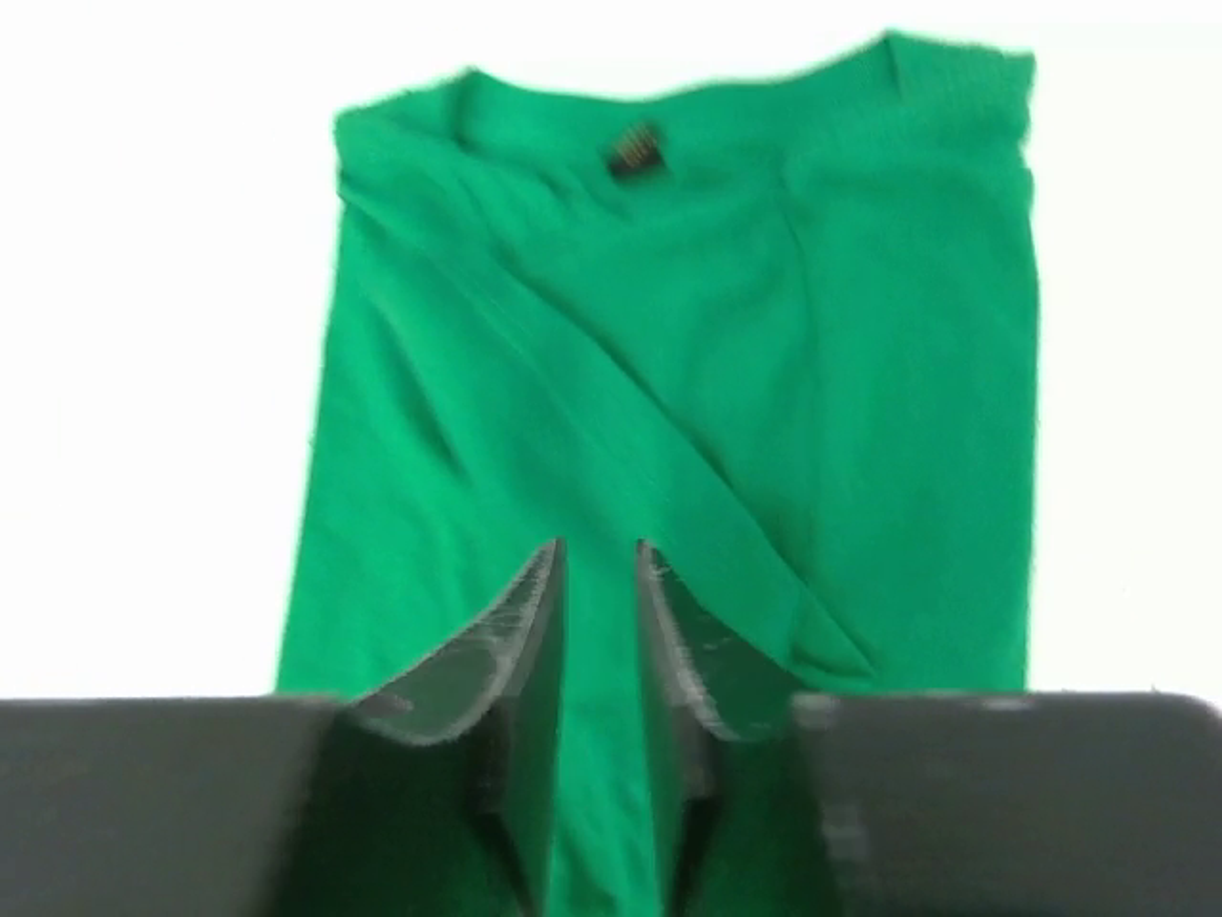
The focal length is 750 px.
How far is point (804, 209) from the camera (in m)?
0.200
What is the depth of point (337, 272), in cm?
24.5
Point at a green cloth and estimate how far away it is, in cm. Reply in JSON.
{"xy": [749, 354], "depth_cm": 20.3}
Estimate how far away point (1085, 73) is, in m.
0.201
